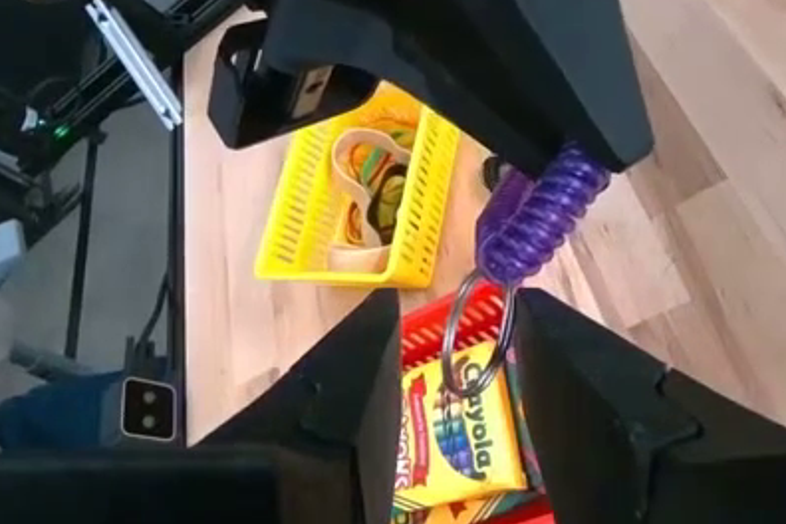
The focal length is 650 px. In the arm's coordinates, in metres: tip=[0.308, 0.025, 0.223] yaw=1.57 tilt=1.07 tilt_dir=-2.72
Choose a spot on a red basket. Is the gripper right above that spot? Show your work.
Red basket: at (528, 519)
Where the gripper would land: (763, 492)
Offset right in the picture ≈ -0.081 m
Offset up in the picture ≈ -0.010 m
Picture right, in the arm's axes = (cos(yaw), sin(yaw)) = (cos(1.57), sin(1.57)) = (0.001, 1.000)
Picture up, in the arm's axes = (-sin(yaw), cos(yaw)) = (-1.000, 0.001)
Move = offset right × picture right + offset up × picture up = -0.081 × (0.001, 1.000) + (-0.010) × (-1.000, 0.001) = (0.010, -0.081) m
Goal = tip + move = (0.308, 0.025) + (0.010, -0.081) = (0.318, -0.056) m
Distance to move = √(0.010² + (-0.081)²) = 0.082 m
Lined up (within 0.02 m)? 0.082 ≥ 0.02, so no
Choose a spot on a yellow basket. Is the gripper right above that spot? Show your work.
Yellow basket: at (308, 207)
Where the gripper would land: (763, 492)
Offset right in the picture ≈ -0.232 m
Offset up in the picture ≈ 0.197 m
Picture right, in the arm's axes = (cos(yaw), sin(yaw)) = (cos(1.57), sin(1.57)) = (0.001, 1.000)
Picture up, in the arm's axes = (-sin(yaw), cos(yaw)) = (-1.000, 0.001)
Move = offset right × picture right + offset up × picture up = -0.232 × (0.001, 1.000) + 0.197 × (-1.000, 0.001) = (-0.197, -0.232) m
Goal = tip + move = (0.308, 0.025) + (-0.197, -0.232) = (0.111, -0.207) m
Distance to move = √((-0.197)² + (-0.232)²) = 0.304 m
Lined up (within 0.02 m)? 0.304 ≥ 0.02, so no
